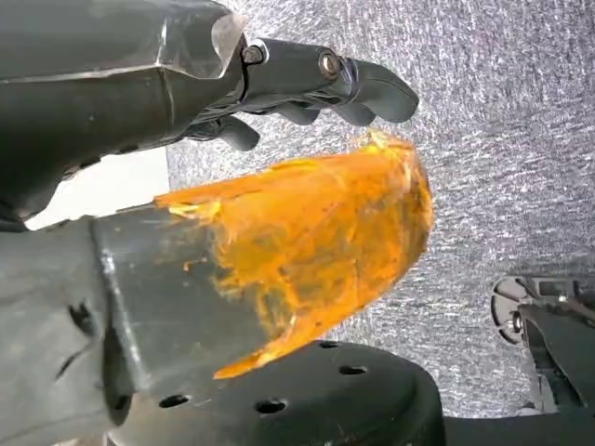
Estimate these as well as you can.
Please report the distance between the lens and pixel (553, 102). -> ~18.3 inches
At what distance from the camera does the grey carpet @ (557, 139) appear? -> ~18.3 inches
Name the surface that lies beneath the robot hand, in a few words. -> A speckled grey carpet
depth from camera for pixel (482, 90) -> ~20.7 inches
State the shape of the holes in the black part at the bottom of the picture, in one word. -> Oval
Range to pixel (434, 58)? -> ~22.4 inches
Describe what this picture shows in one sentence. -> A black robotic hand is seen close up above a speckled grey carpet, with a dark part covered in ragged orange material in front of it and other black parts around the edges.
